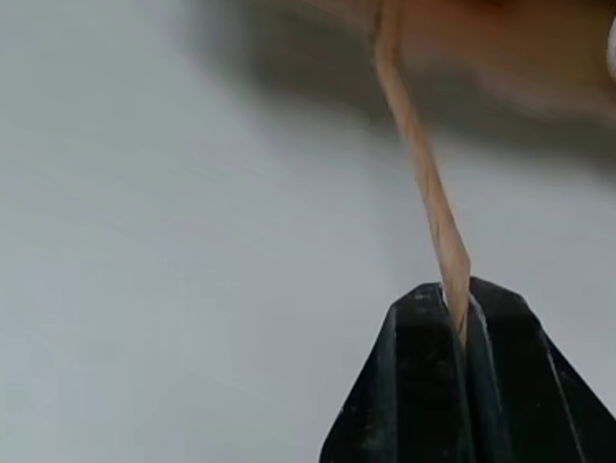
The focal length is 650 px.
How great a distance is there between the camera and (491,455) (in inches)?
2.44

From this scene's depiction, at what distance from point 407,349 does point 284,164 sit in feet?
0.309

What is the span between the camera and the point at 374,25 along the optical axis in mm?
140

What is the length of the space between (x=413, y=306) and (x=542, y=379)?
0.73 inches

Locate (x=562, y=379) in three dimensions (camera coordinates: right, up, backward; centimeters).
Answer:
(2.7, -1.6, -6.7)

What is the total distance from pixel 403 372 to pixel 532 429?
0.014m

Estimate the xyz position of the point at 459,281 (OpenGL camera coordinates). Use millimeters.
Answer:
(20, -7, -85)

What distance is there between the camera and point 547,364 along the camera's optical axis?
0.068 m

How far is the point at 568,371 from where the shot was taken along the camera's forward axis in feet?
0.224

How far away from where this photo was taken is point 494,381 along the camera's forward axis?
0.219 ft

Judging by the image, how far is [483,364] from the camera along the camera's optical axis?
7.1 centimetres

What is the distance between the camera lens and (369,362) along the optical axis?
7.3cm

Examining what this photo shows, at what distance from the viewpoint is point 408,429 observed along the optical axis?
6.3 cm

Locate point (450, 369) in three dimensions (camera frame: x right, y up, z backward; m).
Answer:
(0.015, -0.015, -0.069)

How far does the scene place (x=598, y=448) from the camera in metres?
0.060
